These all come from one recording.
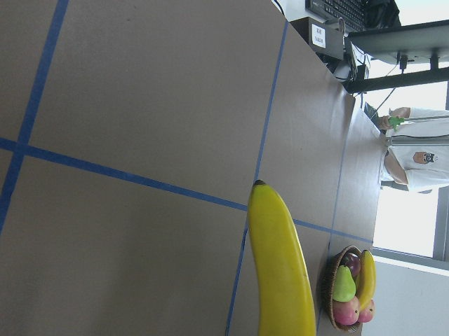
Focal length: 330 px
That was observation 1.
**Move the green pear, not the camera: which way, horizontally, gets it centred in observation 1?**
left

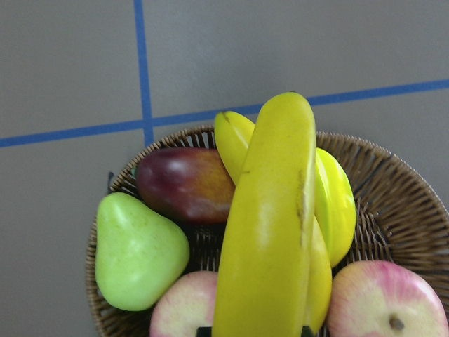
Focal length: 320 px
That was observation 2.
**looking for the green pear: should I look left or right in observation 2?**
left

